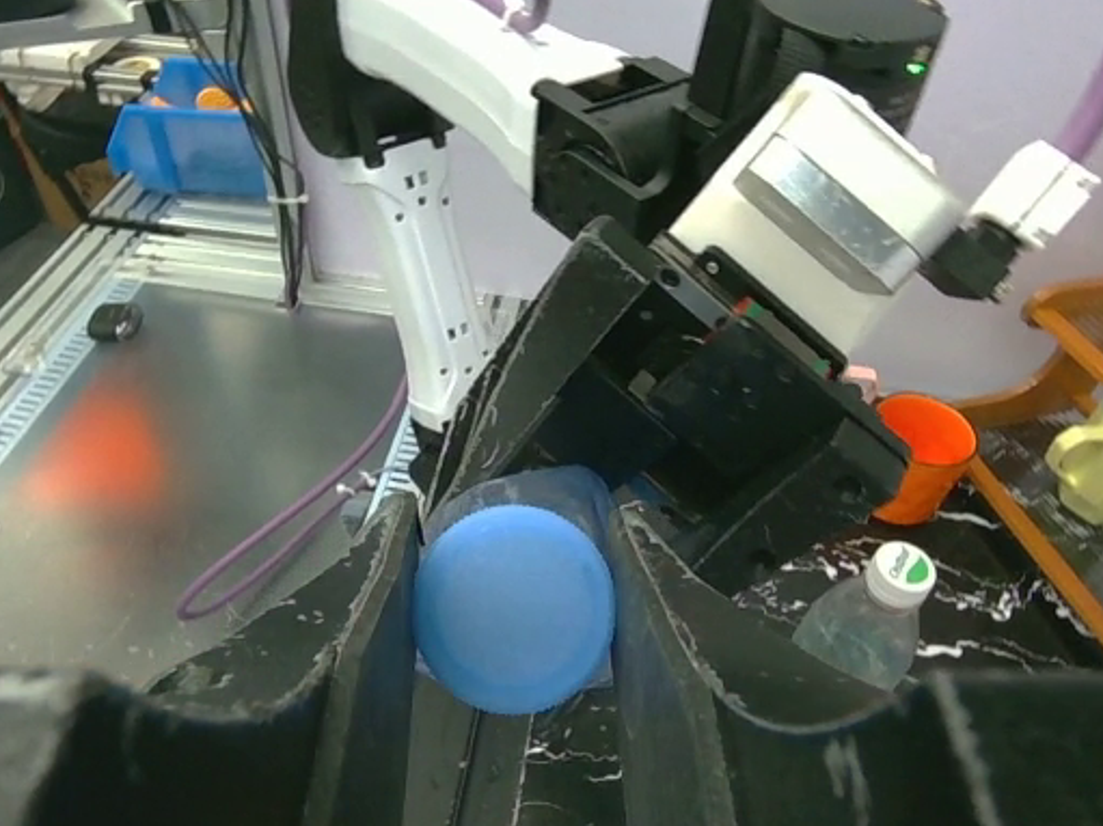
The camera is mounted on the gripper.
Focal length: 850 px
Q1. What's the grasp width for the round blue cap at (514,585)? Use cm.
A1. 2.2 centimeters

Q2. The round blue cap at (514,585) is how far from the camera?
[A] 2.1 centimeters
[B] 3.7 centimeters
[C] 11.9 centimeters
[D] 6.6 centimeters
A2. C

